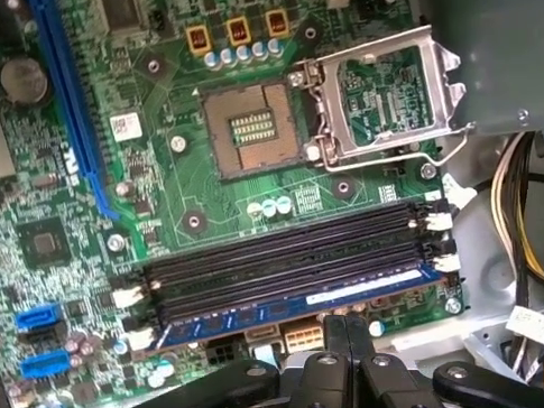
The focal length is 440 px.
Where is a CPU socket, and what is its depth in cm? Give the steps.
Position in the image: (248, 129)
Endpoints: (242, 88), (262, 170)
Size in the image = sqrt((262 - 242)^2 + (170 - 88)^2) = 84 px
Actual size ≈ 4.0 cm
Distance = focal length * actual size / size in the image = 440 * 4.0 / 84 = 21.0 cm
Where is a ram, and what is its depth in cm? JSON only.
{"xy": [300, 307], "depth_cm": 19.9}
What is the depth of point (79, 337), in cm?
21.7
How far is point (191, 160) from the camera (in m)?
0.211
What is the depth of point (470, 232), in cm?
23.7
